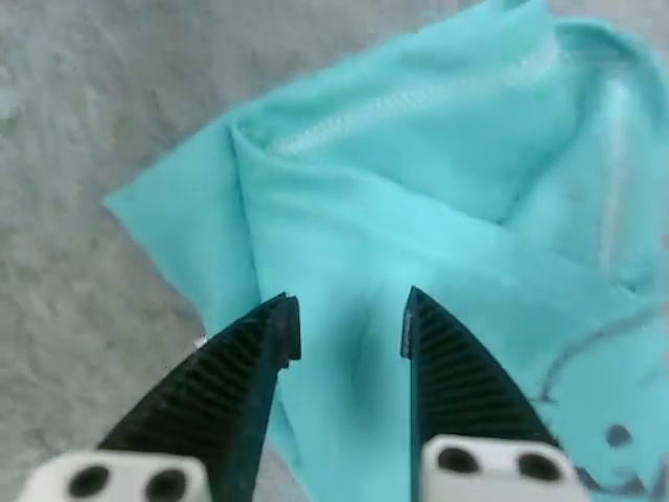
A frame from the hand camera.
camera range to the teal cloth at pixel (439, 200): 13.8cm.
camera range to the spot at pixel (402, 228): 14.0cm.
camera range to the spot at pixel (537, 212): 13.9cm.
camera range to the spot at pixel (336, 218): 13.8cm.
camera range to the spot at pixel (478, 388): 9.5cm.
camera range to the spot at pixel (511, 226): 14.1cm.
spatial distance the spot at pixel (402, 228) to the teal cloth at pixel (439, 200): 1.3cm.
